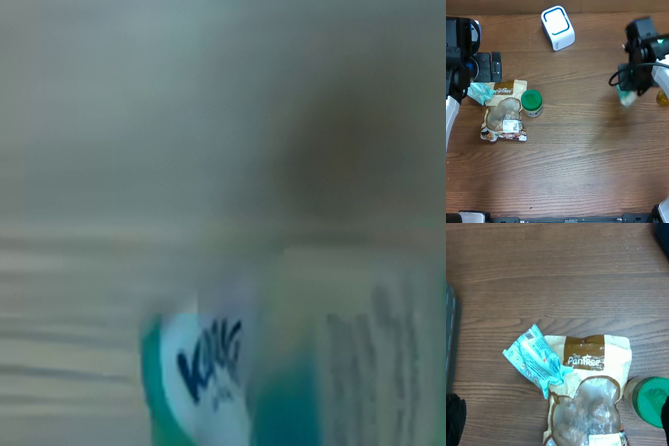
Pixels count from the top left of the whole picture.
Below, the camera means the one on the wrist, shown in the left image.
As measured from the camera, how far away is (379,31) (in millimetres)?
214

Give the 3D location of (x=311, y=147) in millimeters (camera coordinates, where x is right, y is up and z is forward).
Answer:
(23, 19, 222)

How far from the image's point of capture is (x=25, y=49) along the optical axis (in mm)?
225

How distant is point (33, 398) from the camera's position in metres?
0.24

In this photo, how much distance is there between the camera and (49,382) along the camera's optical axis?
24.3 centimetres

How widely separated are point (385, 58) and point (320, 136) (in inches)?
0.99

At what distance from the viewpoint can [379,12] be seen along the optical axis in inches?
8.40

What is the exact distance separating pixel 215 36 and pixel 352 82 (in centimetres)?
3.5

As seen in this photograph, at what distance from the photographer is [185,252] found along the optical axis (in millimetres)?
231

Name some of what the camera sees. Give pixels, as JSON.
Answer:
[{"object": "teal packet", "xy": [306, 431]}]

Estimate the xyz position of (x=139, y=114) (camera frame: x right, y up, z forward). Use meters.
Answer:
(-0.020, 0.026, 0.225)

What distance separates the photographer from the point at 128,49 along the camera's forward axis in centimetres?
22.2

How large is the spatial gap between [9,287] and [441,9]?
0.429 ft

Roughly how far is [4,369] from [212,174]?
77mm

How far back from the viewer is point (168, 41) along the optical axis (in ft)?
0.72
